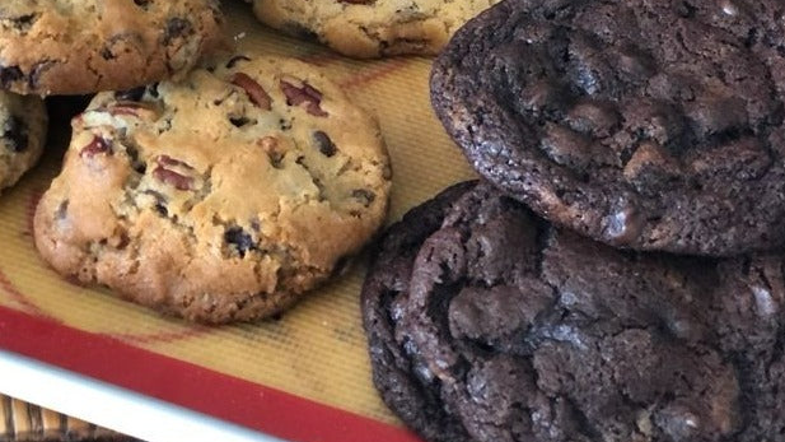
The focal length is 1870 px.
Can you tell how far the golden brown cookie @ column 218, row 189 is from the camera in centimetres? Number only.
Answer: 45.5
